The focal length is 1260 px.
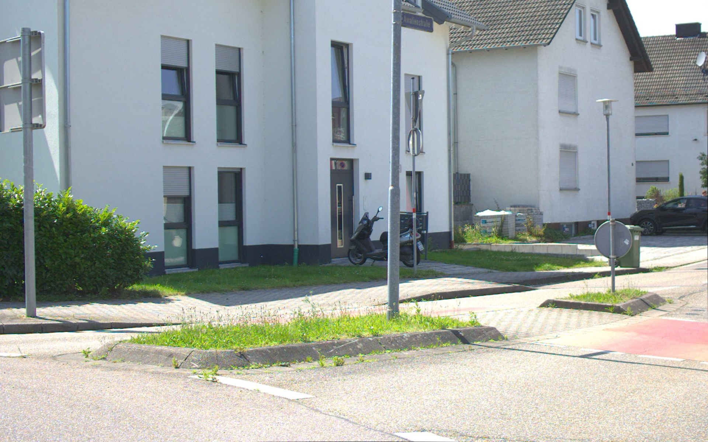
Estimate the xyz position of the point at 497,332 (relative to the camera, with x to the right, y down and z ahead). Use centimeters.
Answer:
(171, 135, 1483)

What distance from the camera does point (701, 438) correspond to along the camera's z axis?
8744 millimetres

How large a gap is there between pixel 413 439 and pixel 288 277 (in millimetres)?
16638

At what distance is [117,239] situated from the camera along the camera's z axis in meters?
20.7

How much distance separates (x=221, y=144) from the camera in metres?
28.5

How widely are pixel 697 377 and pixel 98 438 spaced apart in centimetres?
643

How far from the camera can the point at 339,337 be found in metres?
12.9

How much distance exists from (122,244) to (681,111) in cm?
6031

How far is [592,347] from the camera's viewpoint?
14.4 meters

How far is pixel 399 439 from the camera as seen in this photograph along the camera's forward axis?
8.26m

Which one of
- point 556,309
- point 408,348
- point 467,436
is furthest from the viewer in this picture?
point 556,309

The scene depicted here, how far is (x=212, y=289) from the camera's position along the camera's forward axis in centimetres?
2218

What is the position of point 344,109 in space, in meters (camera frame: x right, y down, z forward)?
(-0.17, -2.54, 30.15)

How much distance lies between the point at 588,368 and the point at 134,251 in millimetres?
10355

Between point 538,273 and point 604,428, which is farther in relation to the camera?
point 538,273

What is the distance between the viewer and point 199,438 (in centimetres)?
804

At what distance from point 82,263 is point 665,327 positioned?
9245 mm

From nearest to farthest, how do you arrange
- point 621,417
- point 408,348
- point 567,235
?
point 621,417 → point 408,348 → point 567,235

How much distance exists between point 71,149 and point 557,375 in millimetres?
14863

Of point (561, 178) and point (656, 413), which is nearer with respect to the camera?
point (656, 413)

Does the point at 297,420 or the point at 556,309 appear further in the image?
the point at 556,309

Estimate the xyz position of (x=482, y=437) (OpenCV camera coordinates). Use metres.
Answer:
(0.87, 1.46, 8.39)

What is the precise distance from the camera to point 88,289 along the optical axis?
20608 millimetres
